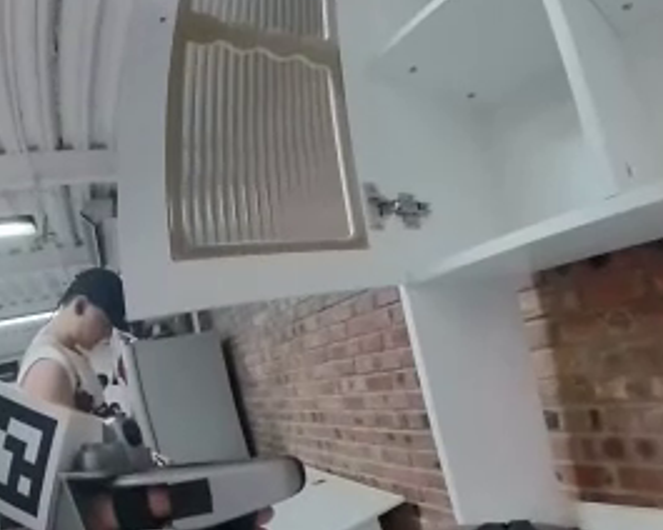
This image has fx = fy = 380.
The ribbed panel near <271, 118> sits 46 cm from the camera.
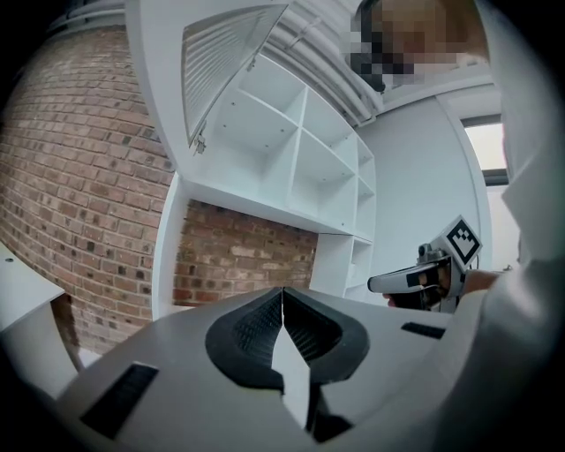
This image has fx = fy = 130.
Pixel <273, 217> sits 55 cm from the camera.
